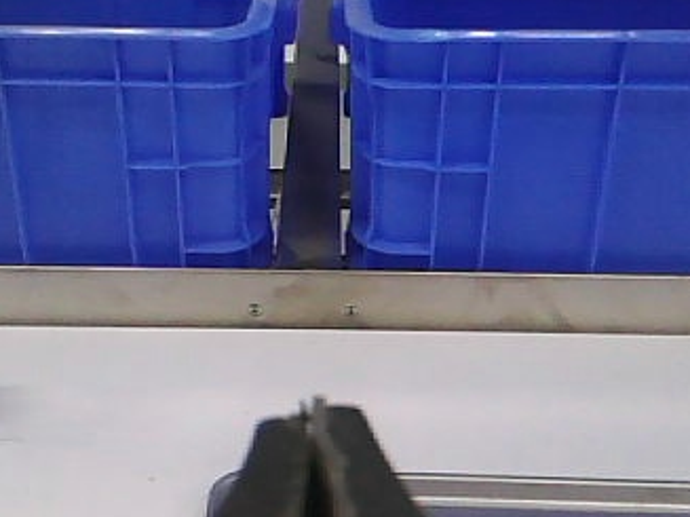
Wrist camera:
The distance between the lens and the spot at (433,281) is 599 mm.
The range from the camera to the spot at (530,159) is 572 mm.
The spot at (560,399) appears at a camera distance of 540 mm.
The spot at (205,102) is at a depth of 552 mm.
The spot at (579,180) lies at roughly 579 mm from the camera.
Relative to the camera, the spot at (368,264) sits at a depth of 607 mm.
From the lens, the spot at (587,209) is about 589 mm away.
